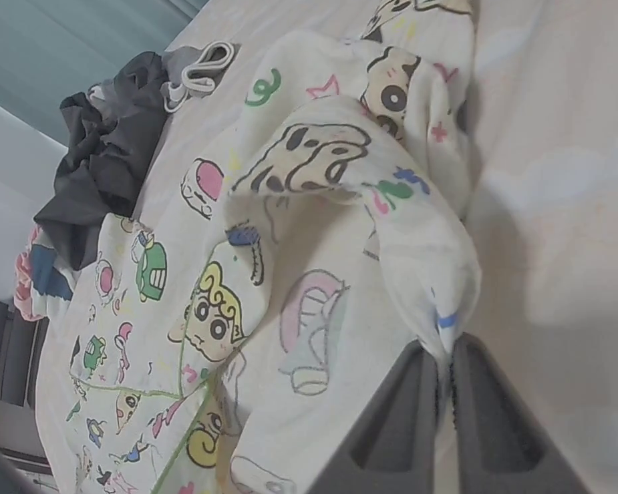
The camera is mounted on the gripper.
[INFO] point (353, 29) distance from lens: 9 in
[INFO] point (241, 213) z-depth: 6 in
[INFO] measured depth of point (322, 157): 4 in
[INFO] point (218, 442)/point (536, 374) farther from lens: Point (218, 442)
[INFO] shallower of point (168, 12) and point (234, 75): Point (234, 75)
